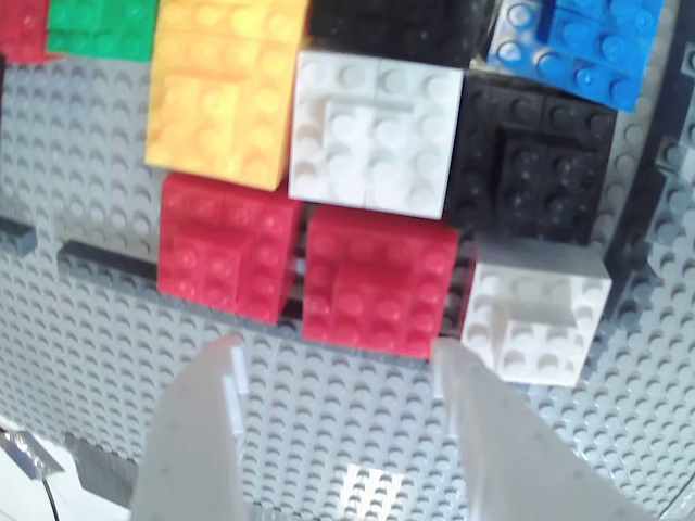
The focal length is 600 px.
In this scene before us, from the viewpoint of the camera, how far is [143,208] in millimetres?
144

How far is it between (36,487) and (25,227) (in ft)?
0.59

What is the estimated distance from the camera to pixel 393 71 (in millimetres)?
103

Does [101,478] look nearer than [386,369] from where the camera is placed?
No

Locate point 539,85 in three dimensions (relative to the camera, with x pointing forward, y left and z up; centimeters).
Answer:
(10.7, -3.4, 2.9)

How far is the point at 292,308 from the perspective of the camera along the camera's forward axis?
0.14 metres

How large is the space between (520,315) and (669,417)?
9.5cm

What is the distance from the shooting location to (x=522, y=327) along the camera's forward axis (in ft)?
0.36

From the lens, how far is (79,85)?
13.0 centimetres

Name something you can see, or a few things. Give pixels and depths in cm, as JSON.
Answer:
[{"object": "white brick", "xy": [532, 308], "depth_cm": 11.6}]

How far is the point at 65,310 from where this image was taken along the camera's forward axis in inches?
6.59

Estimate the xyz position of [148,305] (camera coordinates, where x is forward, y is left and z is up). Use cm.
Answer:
(16.0, 6.3, -2.1)

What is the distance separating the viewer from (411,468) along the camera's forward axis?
0.18 metres

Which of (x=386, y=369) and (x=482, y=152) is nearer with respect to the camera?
(x=482, y=152)

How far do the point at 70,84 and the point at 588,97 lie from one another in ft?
0.40

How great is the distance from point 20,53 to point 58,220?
57 mm

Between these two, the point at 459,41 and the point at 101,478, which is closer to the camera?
the point at 459,41

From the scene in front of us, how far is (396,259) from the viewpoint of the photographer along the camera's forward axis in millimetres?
121
